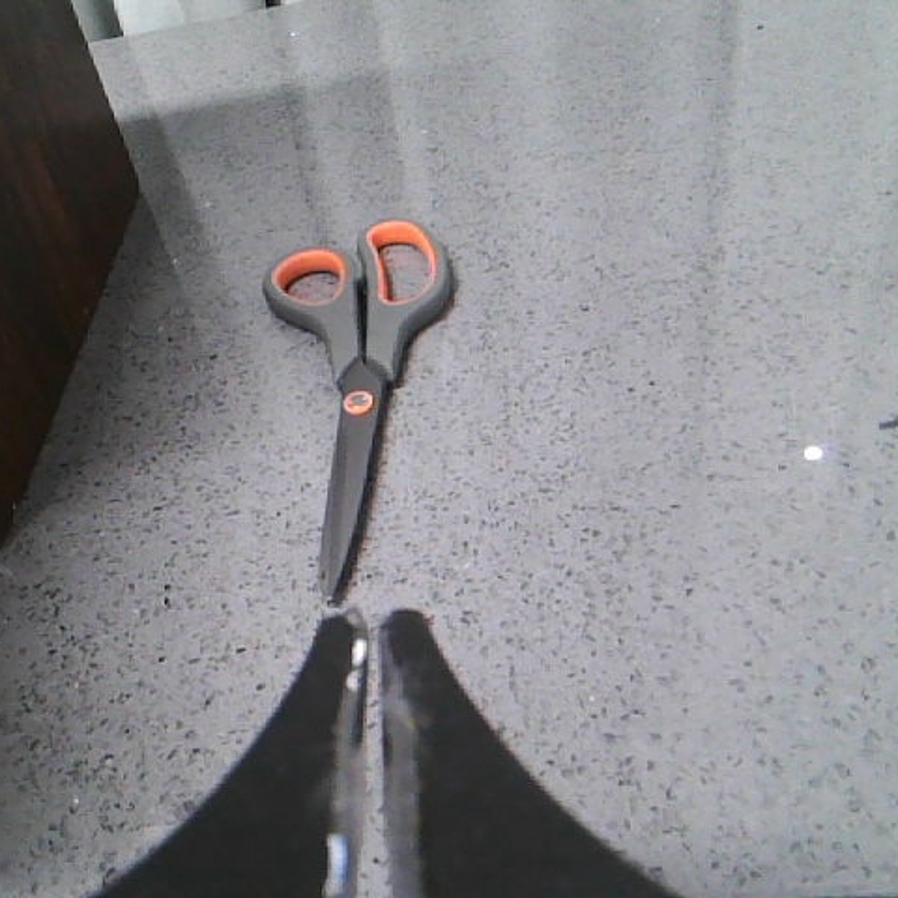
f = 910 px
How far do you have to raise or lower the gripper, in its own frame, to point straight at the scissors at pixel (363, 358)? 2.5 cm down
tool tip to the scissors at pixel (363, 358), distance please About 23.5 cm
